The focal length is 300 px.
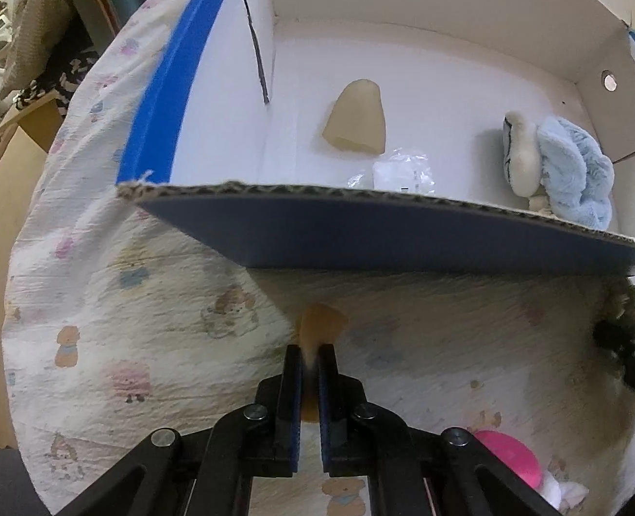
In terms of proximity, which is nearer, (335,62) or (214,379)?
(214,379)

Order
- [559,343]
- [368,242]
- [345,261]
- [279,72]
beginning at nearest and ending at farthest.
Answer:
1. [368,242]
2. [345,261]
3. [559,343]
4. [279,72]

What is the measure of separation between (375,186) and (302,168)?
45 mm

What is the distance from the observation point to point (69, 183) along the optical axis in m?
0.151

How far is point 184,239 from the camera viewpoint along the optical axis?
0.153 metres

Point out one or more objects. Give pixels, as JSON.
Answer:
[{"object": "blue cardboard box", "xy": [360, 230]}, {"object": "light blue plush", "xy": [569, 172]}, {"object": "clear plastic bag", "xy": [401, 176]}]

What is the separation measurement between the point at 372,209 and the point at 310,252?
51 mm

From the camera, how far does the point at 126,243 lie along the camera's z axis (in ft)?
0.490

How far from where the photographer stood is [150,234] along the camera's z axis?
0.499 feet

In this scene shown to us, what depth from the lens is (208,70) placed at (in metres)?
0.070

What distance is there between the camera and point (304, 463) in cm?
11.2

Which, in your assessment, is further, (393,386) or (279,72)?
(279,72)

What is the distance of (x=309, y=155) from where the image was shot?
172 millimetres

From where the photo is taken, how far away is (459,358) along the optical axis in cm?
13.7

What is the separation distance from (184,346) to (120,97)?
7.93 inches

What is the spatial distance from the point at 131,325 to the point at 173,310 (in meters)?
0.026

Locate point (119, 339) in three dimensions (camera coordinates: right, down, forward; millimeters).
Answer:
(-105, 42, 129)

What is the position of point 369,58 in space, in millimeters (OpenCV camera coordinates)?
(40, -152, 189)
